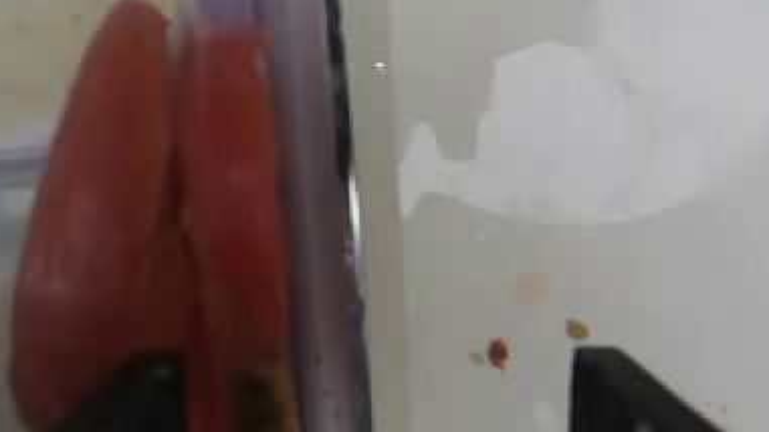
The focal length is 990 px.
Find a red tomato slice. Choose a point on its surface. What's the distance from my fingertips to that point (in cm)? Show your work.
Where the fingertips would meet: at (382, 421), depth ≈ 12.1 cm
Red tomato slice: at (103, 281), depth ≈ 11.6 cm
Ahead = object depth − fingertip depth = 11.6 − 12.1 = -0.5 cm
Right of the fingertips ≈ -3.3 cm
Down from the fingertips ≈ -1.8 cm
Distance = √(ahead² + right² + down²) = √((-0.5)² + (-3.3)² + (-1.8)²) = 3.8 cm
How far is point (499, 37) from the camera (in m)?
0.162
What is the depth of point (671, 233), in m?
0.178
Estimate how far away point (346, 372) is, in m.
0.184
